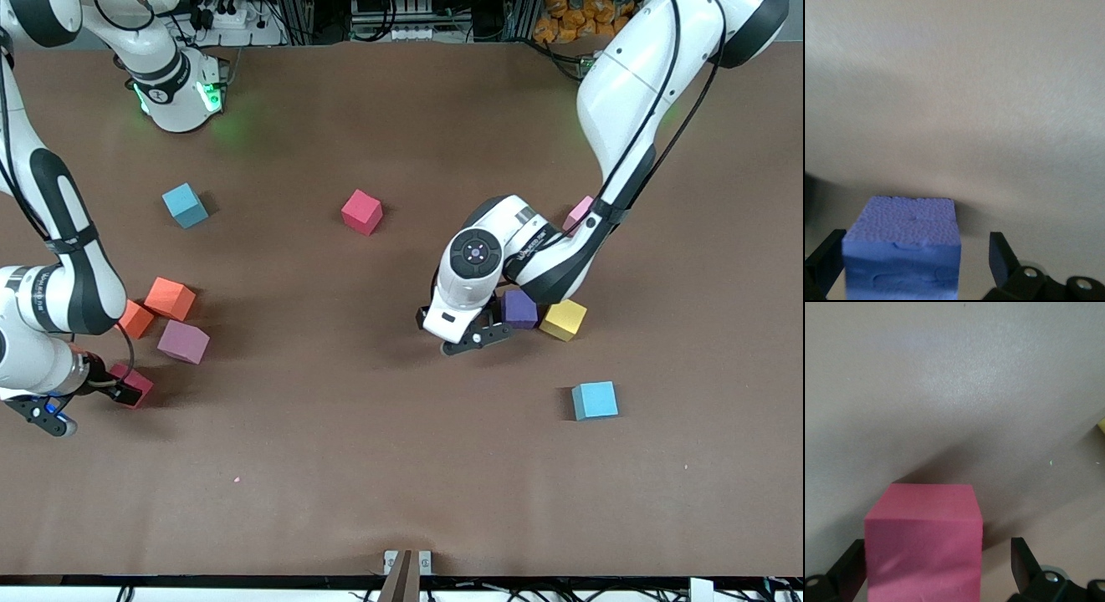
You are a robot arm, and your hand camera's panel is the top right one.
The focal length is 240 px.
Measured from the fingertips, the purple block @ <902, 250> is 2.1 inches away.
